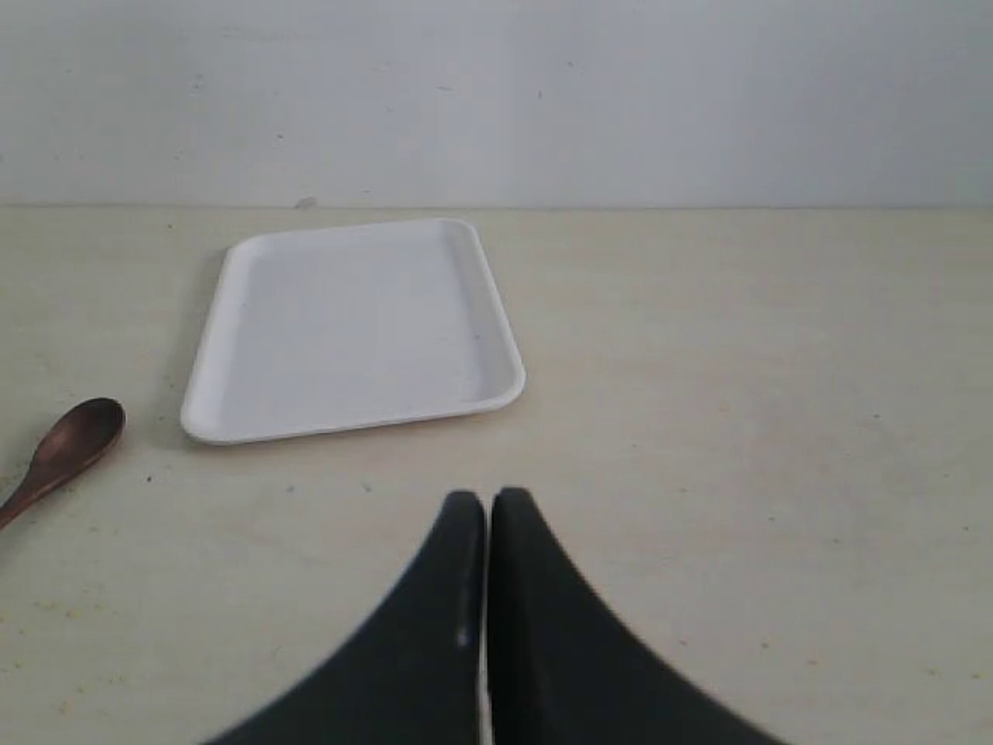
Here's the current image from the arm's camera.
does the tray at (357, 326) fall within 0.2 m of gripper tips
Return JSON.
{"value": false}
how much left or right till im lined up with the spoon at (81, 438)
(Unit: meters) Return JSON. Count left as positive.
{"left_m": 0.218}
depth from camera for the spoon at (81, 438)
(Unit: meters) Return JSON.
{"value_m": 0.415}
